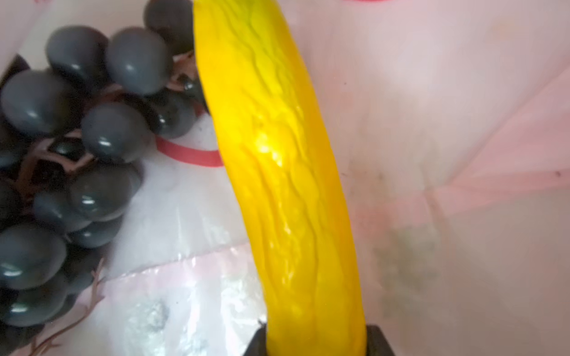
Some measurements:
Less than 4.2 cm between the lens and the spot at x=12, y=81?
no

camera to the spot at x=177, y=99 distance pls
Use cm. Digits only.
11.0

i need the depth for the spot at x=463, y=311
Use cm. Digits only.
10.1

What's the spatial distance between the spot at x=445, y=62 and the spot at x=177, y=99? Use cm. Digits only.
9.4

is the spot at x=279, y=22 further away than 3 cm from cam
yes

